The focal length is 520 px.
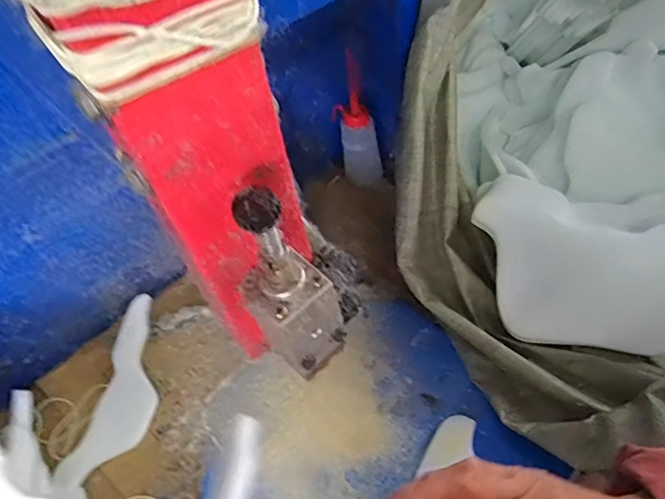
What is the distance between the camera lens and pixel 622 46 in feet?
1.844

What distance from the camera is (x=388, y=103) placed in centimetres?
64.6

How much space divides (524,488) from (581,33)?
1.971 feet

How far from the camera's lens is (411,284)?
544mm

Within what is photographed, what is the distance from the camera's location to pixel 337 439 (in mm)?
516

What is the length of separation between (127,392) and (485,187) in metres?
0.457

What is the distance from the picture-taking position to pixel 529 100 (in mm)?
649

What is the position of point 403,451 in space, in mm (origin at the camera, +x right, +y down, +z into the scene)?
(72, 200, 501)

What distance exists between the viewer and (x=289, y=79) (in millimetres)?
624

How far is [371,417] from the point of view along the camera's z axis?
52.5 cm

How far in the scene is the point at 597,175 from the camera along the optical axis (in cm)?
59.3

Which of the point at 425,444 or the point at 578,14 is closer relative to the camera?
the point at 425,444

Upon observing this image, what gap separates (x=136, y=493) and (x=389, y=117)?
1.637ft

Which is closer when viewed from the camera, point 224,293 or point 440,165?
point 224,293

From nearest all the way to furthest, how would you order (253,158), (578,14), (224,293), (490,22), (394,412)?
(253,158) → (224,293) → (394,412) → (578,14) → (490,22)

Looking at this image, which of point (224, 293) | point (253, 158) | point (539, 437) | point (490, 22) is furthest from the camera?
point (490, 22)

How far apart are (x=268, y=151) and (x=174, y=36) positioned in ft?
0.226

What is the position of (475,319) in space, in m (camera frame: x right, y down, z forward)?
(0.156, 0.076, 0.539)

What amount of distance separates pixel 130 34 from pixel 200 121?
3.9 cm

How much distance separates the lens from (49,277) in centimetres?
55.5

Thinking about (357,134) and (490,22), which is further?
(490,22)

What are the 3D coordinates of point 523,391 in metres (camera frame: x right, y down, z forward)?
(0.198, 0.147, 0.510)

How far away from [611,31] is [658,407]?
0.409 m
